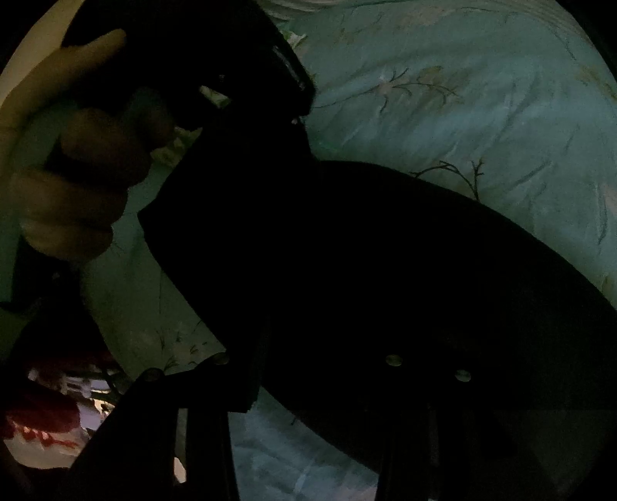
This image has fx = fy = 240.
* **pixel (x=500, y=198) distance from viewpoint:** 12.1 centimetres
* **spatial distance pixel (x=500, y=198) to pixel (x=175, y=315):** 32.6 centimetres
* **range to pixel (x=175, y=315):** 23.6 centimetres
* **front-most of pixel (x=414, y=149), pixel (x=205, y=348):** pixel (x=414, y=149)
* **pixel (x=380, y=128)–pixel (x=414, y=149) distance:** 4.1 centimetres
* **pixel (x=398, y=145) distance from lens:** 17.2 centimetres
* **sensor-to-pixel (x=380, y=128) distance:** 18.6 centimetres
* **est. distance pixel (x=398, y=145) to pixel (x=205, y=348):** 25.1 centimetres
